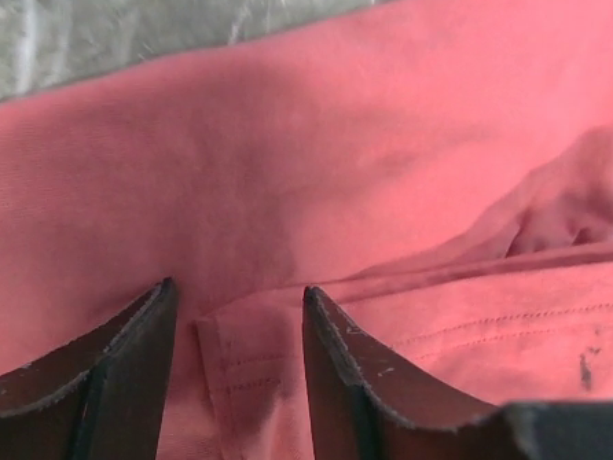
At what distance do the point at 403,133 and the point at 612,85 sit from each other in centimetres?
10.6

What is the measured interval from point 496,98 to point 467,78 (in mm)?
16

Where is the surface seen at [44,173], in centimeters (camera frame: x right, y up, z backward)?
(-5.7, 1.2, -11.3)

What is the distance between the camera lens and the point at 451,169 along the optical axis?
0.589 ft

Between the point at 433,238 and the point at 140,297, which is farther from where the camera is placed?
the point at 433,238

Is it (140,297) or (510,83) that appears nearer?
(140,297)

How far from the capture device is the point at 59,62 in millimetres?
122

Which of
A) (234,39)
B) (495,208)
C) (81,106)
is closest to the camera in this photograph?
(81,106)

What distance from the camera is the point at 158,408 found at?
123 mm

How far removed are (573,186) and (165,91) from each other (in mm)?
174

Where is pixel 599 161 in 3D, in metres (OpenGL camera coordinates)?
(0.116, 0.027, -0.224)

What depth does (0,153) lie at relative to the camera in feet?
0.352

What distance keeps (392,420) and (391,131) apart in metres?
0.107

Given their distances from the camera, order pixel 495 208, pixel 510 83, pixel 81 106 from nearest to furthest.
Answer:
pixel 81 106 < pixel 510 83 < pixel 495 208

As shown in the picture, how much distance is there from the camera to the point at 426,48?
6.14 inches

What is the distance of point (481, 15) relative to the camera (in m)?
0.167

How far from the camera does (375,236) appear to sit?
0.174 meters

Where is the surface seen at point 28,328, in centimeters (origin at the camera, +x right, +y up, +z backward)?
(-6.8, -2.4, -12.5)

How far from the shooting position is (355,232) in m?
0.169

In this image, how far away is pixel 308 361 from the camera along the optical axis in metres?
0.135

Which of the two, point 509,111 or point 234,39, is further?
point 509,111

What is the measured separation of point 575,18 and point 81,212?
170mm
